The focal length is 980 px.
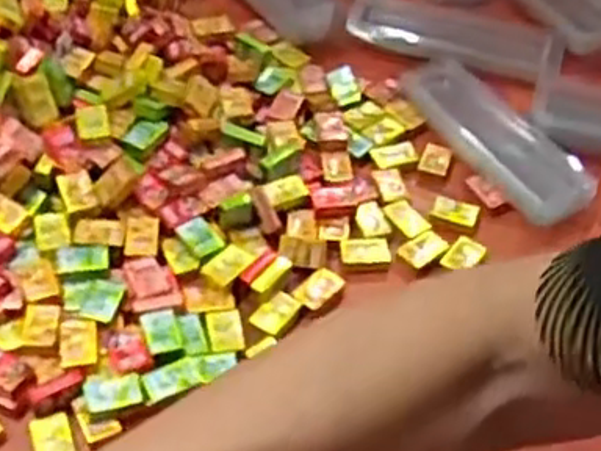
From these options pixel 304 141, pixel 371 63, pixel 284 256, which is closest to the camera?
pixel 284 256

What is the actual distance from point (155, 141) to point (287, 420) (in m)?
0.29

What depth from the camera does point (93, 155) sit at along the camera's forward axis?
0.54m

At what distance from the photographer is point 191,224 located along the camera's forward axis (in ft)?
1.71

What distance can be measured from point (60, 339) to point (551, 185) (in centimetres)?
28.1

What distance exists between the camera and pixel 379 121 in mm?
599

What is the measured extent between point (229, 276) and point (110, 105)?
12.9 cm

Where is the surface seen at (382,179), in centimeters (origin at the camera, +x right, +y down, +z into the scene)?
(4.7, -2.6, 56.6)

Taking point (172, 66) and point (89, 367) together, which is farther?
point (172, 66)

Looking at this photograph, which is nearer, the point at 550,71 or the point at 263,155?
the point at 263,155

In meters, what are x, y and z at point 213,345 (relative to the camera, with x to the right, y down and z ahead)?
(-0.042, 0.058, 0.477)

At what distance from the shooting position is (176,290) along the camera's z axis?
1.607 ft

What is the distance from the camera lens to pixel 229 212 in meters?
0.53

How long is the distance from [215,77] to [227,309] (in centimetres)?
17.1

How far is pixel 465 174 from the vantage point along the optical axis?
1.868 ft

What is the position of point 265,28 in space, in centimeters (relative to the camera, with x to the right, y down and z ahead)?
(-2.3, -12.9, 65.5)

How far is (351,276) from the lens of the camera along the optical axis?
1.697 ft

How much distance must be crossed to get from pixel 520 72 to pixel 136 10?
0.801 feet

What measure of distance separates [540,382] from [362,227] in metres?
0.23

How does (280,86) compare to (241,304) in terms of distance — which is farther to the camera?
(280,86)

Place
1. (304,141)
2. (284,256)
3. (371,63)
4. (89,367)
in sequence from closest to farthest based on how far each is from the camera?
1. (89,367)
2. (284,256)
3. (304,141)
4. (371,63)

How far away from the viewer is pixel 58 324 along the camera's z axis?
1.541 feet

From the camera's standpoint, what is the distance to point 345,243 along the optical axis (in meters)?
0.53
